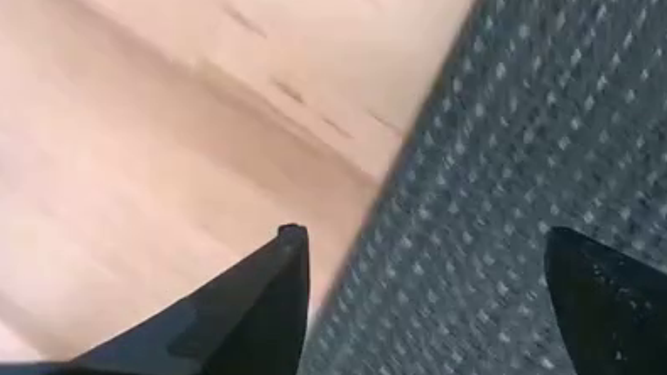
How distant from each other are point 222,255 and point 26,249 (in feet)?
0.28

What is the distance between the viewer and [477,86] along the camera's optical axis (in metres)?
0.13

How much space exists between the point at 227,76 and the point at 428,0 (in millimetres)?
61

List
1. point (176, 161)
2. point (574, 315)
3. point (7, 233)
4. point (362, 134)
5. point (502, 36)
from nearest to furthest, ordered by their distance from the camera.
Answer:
point (574, 315) → point (502, 36) → point (362, 134) → point (176, 161) → point (7, 233)

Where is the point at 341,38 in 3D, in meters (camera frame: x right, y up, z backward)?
(0.002, 0.038, -0.138)

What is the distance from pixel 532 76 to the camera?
12.3 centimetres

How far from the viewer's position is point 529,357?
14.7 centimetres

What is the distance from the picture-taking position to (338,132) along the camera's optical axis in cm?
14.7

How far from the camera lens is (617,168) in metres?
0.12

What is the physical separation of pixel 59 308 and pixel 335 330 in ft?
0.36

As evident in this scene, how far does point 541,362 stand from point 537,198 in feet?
0.15

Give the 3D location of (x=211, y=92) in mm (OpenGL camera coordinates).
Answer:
(-34, 27, -159)

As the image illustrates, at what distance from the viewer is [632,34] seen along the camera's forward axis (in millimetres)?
112

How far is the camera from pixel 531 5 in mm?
119

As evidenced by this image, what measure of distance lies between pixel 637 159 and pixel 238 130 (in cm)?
10.5

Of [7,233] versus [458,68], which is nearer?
[458,68]

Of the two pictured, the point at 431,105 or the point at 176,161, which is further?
the point at 176,161

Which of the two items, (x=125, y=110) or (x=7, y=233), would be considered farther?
(x=7, y=233)

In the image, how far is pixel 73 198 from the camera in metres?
0.19

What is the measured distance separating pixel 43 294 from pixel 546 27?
0.20 meters

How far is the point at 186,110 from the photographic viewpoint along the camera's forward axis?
164mm

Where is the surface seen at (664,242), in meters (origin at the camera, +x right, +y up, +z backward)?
(0.079, -0.013, -0.124)

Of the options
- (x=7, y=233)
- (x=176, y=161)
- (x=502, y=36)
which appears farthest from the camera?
(x=7, y=233)
